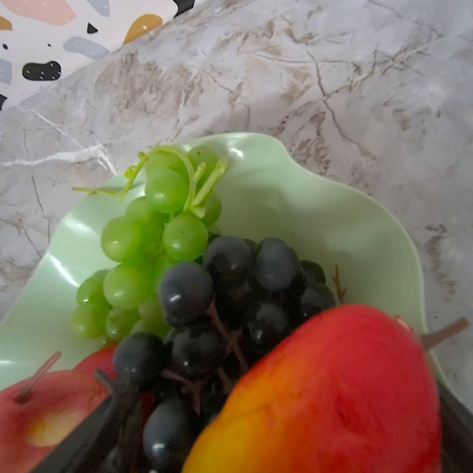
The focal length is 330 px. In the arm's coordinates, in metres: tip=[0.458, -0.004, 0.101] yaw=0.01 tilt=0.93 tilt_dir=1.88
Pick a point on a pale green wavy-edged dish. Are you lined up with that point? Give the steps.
Pale green wavy-edged dish: pixel (299, 182)
Going straight down, the gripper lands at: (281, 396)
Offset right in the image ≈ 0.002 m
Offset up in the image ≈ 0.073 m
Image right, in the arm's axes = (cos(yaw), sin(yaw)) = (cos(0.01), sin(0.01)) = (1.000, 0.010)
Image up, in the arm's axes = (-sin(yaw), cos(yaw)) = (-0.010, 1.000)
Move = offset right * image right + offset up * image up = 0.002 * (1.000, 0.010) + 0.073 * (-0.010, 1.000) = (0.001, 0.073) m
New position = tip + move = (0.458, -0.004) + (0.001, 0.073) = (0.459, 0.069) m
Distance to move = sqrt(0.001^2 + 0.073^2) = 0.073 m
Lined up (within 0.02 m)? 0.073 >= 0.02, so no
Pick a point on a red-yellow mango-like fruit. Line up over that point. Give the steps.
Red-yellow mango-like fruit: pixel (324, 404)
Going straight down, the gripper lands at: (281, 396)
Offset right in the image ≈ 0.021 m
Offset up in the image ≈ 0.002 m
Image right, in the arm's axes = (cos(yaw), sin(yaw)) = (cos(0.01), sin(0.01)) = (1.000, 0.010)
Image up, in the arm's axes = (-sin(yaw), cos(yaw)) = (-0.010, 1.000)
Move = offset right * image right + offset up * image up = 0.021 * (1.000, 0.010) + 0.002 * (-0.010, 1.000) = (0.021, 0.002) m
New position = tip + move = (0.458, -0.004) + (0.021, 0.002) = (0.479, -0.002) m
Distance to move = sqrt(0.021^2 + 0.002^2) = 0.021 m
Lined up already (within 0.02 m)? 0.021 >= 0.02, so no
